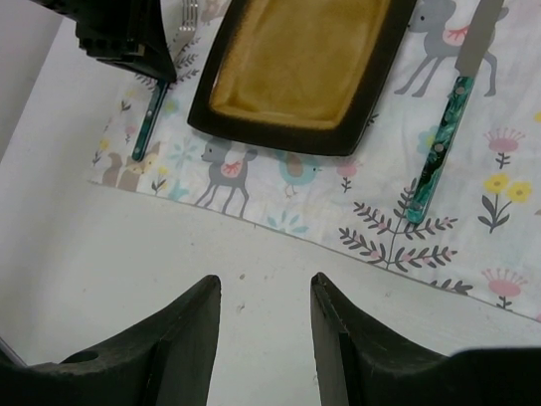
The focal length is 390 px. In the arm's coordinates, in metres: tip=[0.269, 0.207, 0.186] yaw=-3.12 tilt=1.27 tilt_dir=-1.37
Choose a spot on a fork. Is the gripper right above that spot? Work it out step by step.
Fork: pixel (187, 30)
Going straight down, the gripper lands at: (381, 325)
Gap right in the image: about -0.191 m
Gap up in the image: about 0.354 m
Image right, in the arm's axes = (cos(yaw), sin(yaw)) = (cos(-3.12), sin(-3.12)) = (-1.000, -0.022)
Image up, in the arm's axes = (-sin(yaw), cos(yaw)) = (0.022, -1.000)
Move = gap right * image right + gap up * image up = -0.191 * (-1.000, -0.022) + 0.354 * (0.022, -1.000) = (0.199, -0.350) m
Target = tip + move = (0.269, 0.207) + (0.199, -0.350) = (0.468, -0.143) m
Length of the move = sqrt(0.199^2 + (-0.350)^2) = 0.403 m
Lined up (within 0.02 m)? 0.403 >= 0.02, so no
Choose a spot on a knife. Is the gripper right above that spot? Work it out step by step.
Knife: pixel (478, 37)
Going straight down, the gripper lands at: (381, 325)
Gap right in the image: about 0.098 m
Gap up in the image: about 0.201 m
Image right, in the arm's axes = (cos(yaw), sin(yaw)) = (cos(-3.12), sin(-3.12)) = (-1.000, -0.022)
Image up, in the arm's axes = (-sin(yaw), cos(yaw)) = (0.022, -1.000)
Move = gap right * image right + gap up * image up = 0.098 * (-1.000, -0.022) + 0.201 * (0.022, -1.000) = (-0.094, -0.203) m
Target = tip + move = (0.269, 0.207) + (-0.094, -0.203) = (0.175, 0.004) m
Length of the move = sqrt((-0.094)^2 + (-0.203)^2) = 0.224 m
Lined up (within 0.02 m)? 0.224 >= 0.02, so no
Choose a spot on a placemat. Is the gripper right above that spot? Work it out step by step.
Placemat: pixel (505, 239)
Going straight down, the gripper lands at: (381, 325)
Gap right in the image: about 0.087 m
Gap up in the image: about 0.047 m
Image right, in the arm's axes = (cos(yaw), sin(yaw)) = (cos(-3.12), sin(-3.12)) = (-1.000, -0.022)
Image up, in the arm's axes = (-sin(yaw), cos(yaw)) = (0.022, -1.000)
Move = gap right * image right + gap up * image up = 0.087 * (-1.000, -0.022) + 0.047 * (0.022, -1.000) = (-0.086, -0.049) m
Target = tip + move = (0.269, 0.207) + (-0.086, -0.049) = (0.183, 0.158) m
Length of the move = sqrt((-0.086)^2 + (-0.049)^2) = 0.099 m
Lined up (within 0.02 m)? 0.099 >= 0.02, so no
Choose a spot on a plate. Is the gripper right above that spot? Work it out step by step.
Plate: pixel (299, 62)
Going straight down, the gripper lands at: (381, 325)
Gap right in the image: about -0.047 m
Gap up in the image: about 0.240 m
Image right, in the arm's axes = (cos(yaw), sin(yaw)) = (cos(-3.12), sin(-3.12)) = (-1.000, -0.022)
Image up, in the arm's axes = (-sin(yaw), cos(yaw)) = (0.022, -1.000)
Move = gap right * image right + gap up * image up = -0.047 * (-1.000, -0.022) + 0.240 * (0.022, -1.000) = (0.052, -0.239) m
Target = tip + move = (0.269, 0.207) + (0.052, -0.239) = (0.321, -0.032) m
Length of the move = sqrt(0.052^2 + (-0.239)^2) = 0.245 m
Lined up (within 0.02 m)? 0.245 >= 0.02, so no
